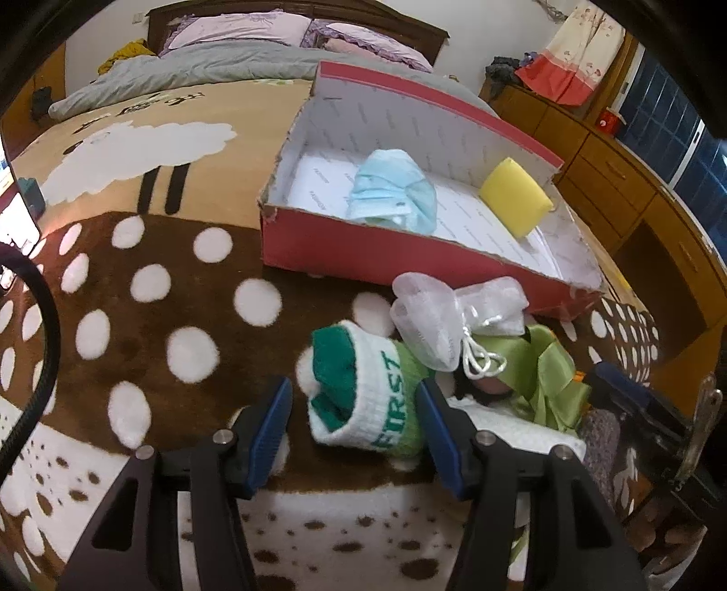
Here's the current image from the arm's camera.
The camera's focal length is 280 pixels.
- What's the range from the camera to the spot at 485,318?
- 0.123 meters.
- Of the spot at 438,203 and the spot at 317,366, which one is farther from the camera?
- The spot at 438,203.
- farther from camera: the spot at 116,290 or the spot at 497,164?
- The spot at 497,164.
